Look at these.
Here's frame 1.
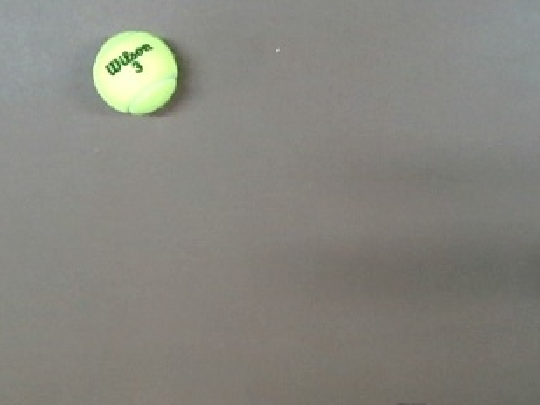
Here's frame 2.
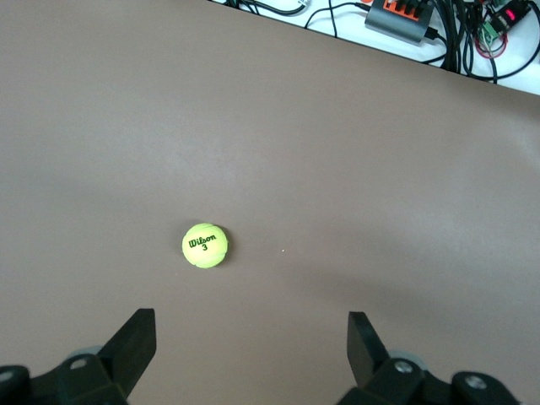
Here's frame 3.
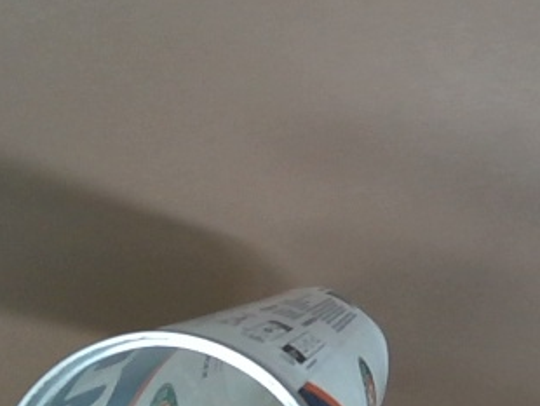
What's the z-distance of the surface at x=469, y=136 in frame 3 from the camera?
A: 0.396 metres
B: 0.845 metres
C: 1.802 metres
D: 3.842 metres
A
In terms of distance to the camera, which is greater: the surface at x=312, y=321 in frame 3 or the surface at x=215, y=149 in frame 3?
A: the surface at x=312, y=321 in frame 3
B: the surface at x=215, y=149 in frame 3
B
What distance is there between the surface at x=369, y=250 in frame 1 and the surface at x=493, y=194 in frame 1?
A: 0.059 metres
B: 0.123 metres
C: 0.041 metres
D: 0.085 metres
B
